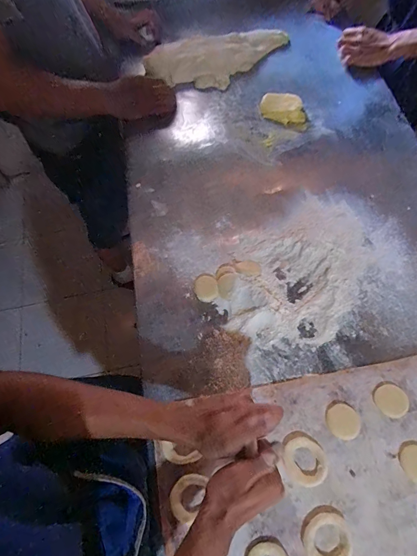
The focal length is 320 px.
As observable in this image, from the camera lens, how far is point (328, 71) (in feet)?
2.737

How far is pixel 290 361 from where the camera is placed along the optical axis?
516 millimetres

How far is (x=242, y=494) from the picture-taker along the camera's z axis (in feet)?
1.063

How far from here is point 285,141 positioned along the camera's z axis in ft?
2.340

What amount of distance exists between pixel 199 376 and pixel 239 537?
0.707 feet

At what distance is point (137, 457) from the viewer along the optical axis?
1.429 feet

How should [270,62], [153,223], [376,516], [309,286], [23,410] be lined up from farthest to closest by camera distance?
[270,62] → [153,223] → [309,286] → [376,516] → [23,410]

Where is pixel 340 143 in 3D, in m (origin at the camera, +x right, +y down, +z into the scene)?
(0.288, -0.293, 0.710)

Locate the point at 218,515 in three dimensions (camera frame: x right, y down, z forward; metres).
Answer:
(0.010, 0.251, 0.326)

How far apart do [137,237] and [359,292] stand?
0.424 m

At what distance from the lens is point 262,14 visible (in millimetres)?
1149

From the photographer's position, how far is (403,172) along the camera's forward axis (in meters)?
0.677

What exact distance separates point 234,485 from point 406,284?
1.519ft

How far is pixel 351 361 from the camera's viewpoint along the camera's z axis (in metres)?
0.515

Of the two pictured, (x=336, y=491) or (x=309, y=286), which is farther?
(x=309, y=286)

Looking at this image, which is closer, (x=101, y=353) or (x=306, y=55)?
(x=101, y=353)

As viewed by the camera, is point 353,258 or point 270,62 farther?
point 270,62

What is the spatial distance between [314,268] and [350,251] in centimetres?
8.1

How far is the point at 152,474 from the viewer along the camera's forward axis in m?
0.438

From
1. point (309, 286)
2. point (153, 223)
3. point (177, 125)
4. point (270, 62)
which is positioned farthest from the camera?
point (270, 62)

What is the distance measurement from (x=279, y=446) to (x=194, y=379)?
0.193 metres

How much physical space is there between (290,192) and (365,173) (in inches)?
6.52

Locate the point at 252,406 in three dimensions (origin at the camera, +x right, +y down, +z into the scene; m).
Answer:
(0.051, 0.151, 0.366)
